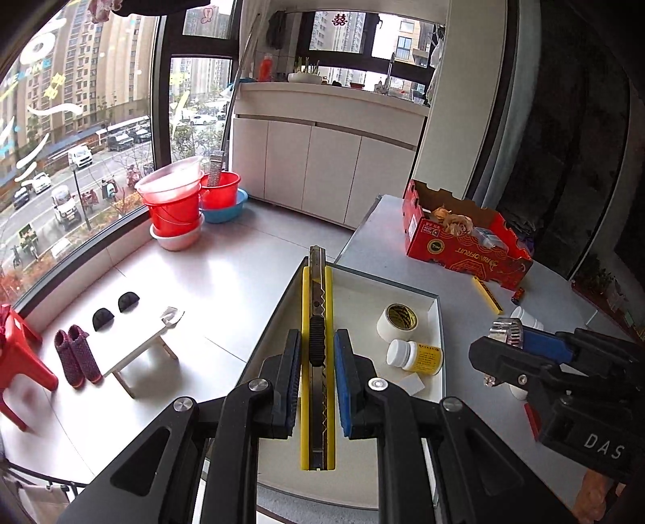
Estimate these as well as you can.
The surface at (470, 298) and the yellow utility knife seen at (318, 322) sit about thirty-nine centimetres from each other.
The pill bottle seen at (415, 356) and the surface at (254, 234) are one hundred twenty-six centimetres apart.
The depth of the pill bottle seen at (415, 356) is twenty-four centimetres.
